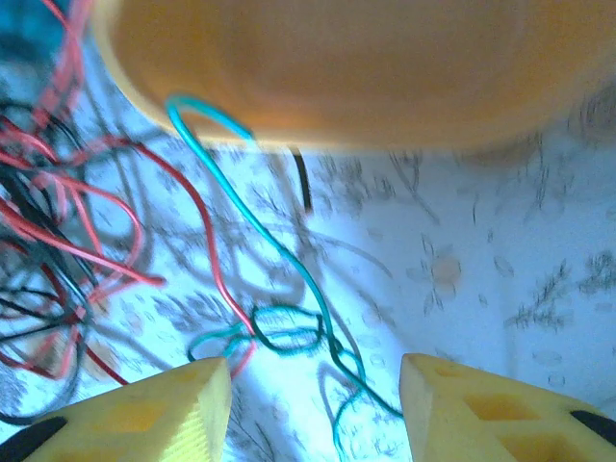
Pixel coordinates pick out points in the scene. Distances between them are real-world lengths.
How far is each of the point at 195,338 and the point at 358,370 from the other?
0.304ft

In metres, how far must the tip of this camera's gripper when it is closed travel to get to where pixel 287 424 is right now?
0.14

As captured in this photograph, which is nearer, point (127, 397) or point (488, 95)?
point (127, 397)

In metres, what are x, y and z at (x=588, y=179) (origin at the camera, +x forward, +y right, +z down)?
(0.151, 0.113, -0.021)

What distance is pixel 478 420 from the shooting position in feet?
0.20

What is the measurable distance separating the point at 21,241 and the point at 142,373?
0.11 meters

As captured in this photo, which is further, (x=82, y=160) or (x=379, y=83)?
(x=82, y=160)

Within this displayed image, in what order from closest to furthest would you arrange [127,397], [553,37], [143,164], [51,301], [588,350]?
[127,397], [553,37], [588,350], [143,164], [51,301]

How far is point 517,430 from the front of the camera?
59 mm

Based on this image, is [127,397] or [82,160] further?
[82,160]

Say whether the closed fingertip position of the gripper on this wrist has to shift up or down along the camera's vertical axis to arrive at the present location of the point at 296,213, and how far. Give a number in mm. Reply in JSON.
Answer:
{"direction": "up", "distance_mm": 44}

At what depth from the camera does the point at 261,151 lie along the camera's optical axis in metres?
0.18

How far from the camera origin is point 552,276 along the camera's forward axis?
16.0 cm

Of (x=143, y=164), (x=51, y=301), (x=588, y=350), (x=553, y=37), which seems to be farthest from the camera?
(x=51, y=301)

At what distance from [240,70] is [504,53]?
114 mm

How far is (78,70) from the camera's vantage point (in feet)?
0.66

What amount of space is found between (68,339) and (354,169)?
210mm

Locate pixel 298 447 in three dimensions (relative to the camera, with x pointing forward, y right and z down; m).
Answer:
(0.207, -0.007, 0.120)

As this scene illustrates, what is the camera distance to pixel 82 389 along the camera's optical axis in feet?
0.79

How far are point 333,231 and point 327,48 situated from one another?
8.2 cm

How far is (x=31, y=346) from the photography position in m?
0.25

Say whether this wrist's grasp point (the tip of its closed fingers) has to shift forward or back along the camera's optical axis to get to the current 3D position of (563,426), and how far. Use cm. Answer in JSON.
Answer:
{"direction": "back", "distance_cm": 3.5}

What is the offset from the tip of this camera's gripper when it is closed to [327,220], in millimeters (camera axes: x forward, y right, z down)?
(88, 7, -40)

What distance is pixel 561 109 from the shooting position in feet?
0.49

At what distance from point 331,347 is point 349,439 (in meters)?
0.05

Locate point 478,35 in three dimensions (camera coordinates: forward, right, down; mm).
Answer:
(149, 67, -78)

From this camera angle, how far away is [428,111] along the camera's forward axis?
6.26 inches
